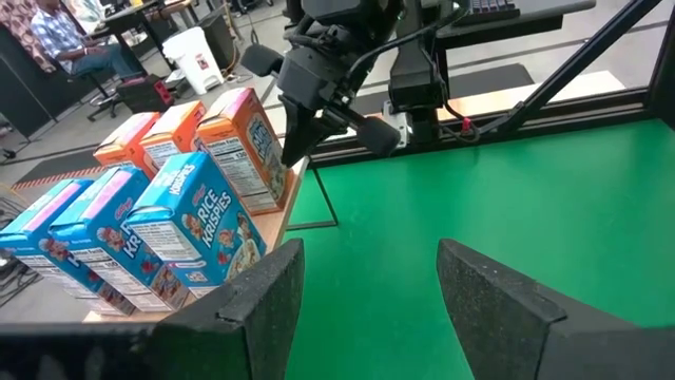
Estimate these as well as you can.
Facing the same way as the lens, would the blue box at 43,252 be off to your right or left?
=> left
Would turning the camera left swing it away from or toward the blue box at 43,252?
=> toward
